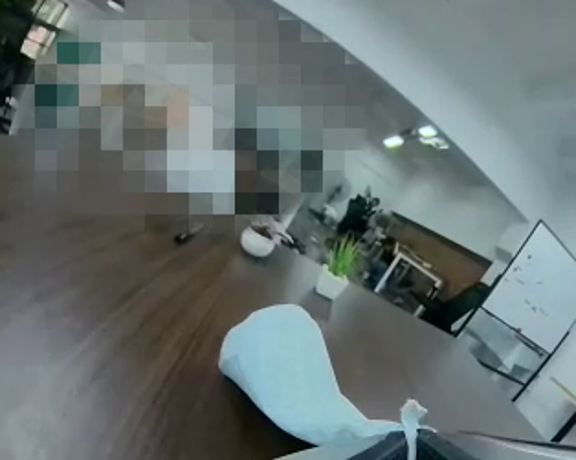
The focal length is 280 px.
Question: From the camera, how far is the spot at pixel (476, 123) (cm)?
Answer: approximately 254.5 centimeters

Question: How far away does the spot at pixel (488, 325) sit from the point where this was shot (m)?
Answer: approximately 2.166 meters

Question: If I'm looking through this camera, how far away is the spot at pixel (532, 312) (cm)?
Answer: approximately 164.6 centimeters

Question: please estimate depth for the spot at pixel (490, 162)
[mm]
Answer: approximately 2604 millimeters

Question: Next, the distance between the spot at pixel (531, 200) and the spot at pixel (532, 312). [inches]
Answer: approximately 69.3 inches

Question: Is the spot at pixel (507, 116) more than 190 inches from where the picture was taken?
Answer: no

